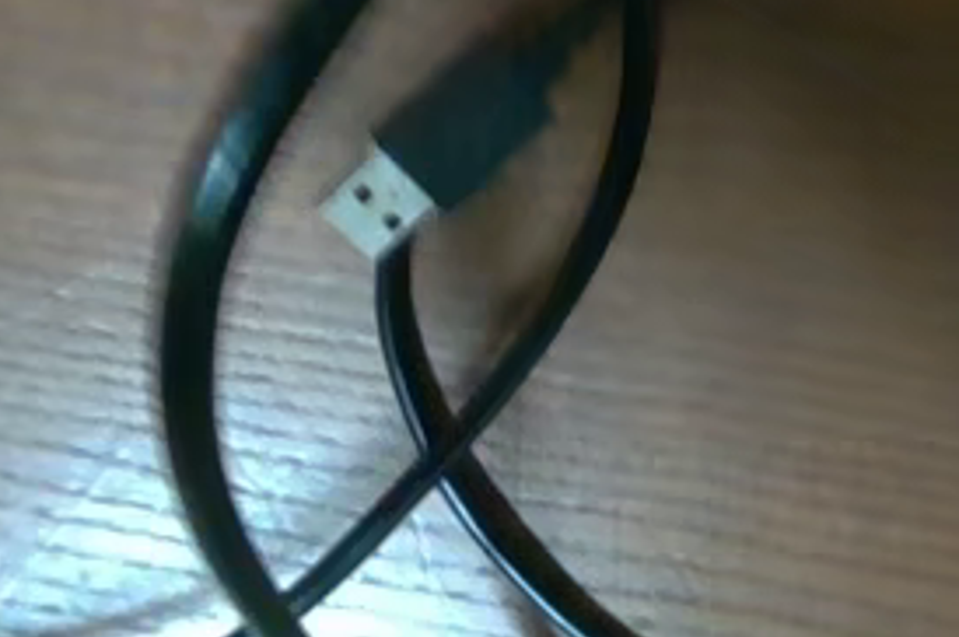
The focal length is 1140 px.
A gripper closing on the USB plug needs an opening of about 16 millimeters.
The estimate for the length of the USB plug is 39 millimeters.
